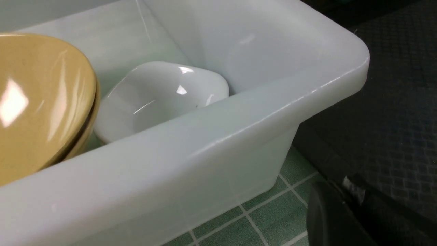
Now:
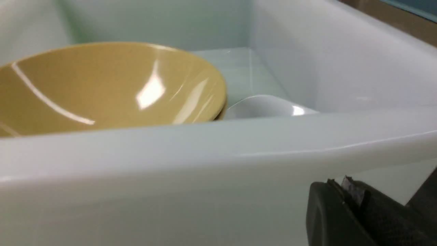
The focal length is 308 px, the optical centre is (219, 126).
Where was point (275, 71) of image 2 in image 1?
[163, 25]
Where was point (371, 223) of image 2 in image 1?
on the gripper
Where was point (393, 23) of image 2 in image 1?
out of view
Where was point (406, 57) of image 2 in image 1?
[261, 10]
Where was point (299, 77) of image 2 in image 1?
[185, 31]
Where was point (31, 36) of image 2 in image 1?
out of view
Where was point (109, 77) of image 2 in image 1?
out of view
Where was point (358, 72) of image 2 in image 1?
[228, 26]
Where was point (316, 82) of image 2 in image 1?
[199, 36]
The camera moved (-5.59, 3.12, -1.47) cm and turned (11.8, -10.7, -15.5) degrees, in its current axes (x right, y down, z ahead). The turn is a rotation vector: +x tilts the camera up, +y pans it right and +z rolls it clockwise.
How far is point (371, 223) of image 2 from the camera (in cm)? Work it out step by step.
Same point in image 1: it moves with the camera, so can't triangulate
Depth by eye ≈ 9.2 cm
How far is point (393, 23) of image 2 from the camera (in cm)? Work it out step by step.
Same point in image 1: out of view, so can't triangulate
Depth by eye ≈ 54.8 cm
